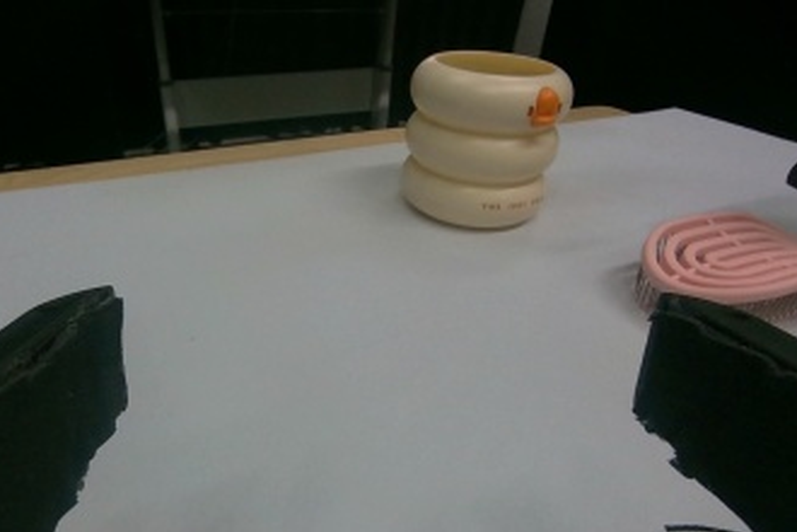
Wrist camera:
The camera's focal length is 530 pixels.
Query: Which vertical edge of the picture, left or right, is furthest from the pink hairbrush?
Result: left
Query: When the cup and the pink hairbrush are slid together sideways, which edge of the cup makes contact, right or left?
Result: right
